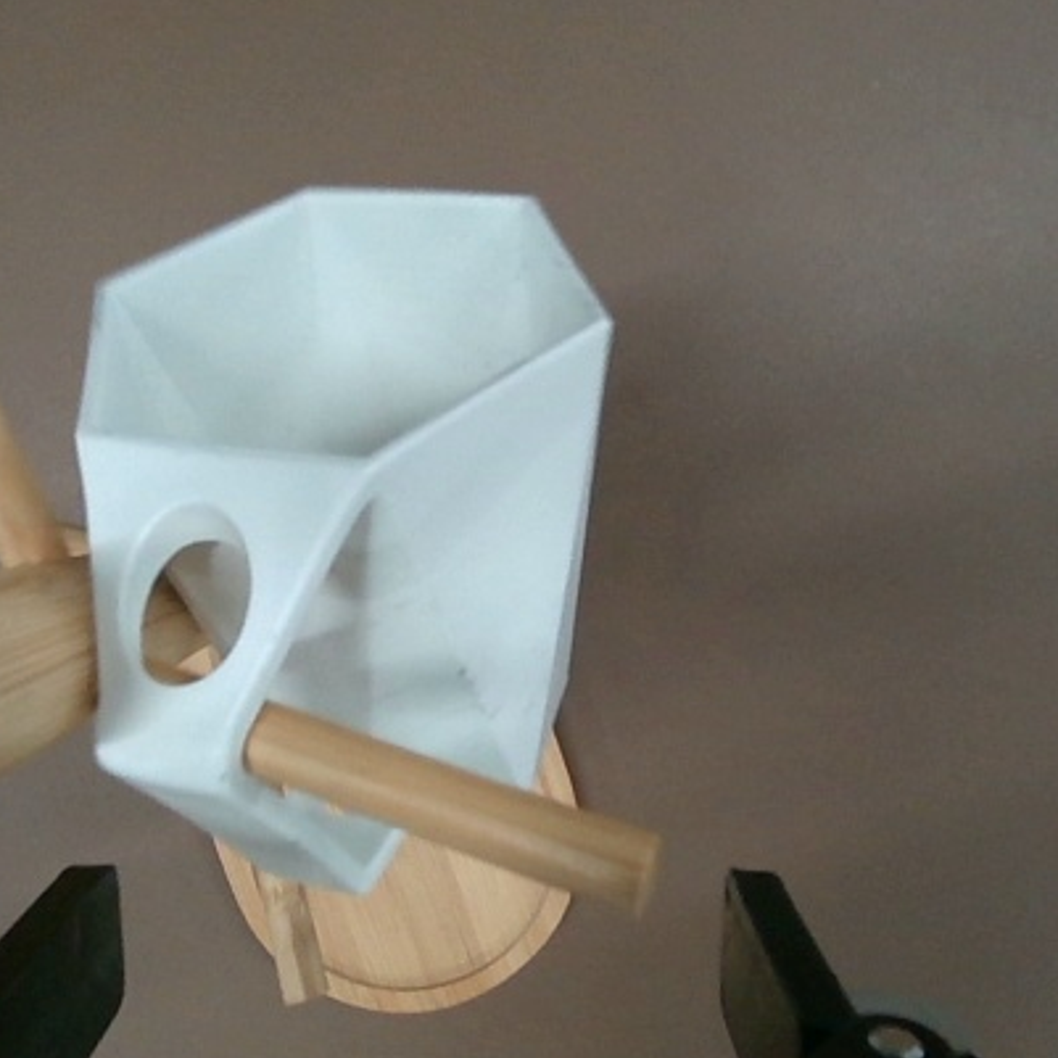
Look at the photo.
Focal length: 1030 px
1. how far away is the thin peg at (428,800) from the camera in this shot
4.8 inches
2. wondering how long the thin peg at (428,800) is
2.1 inches
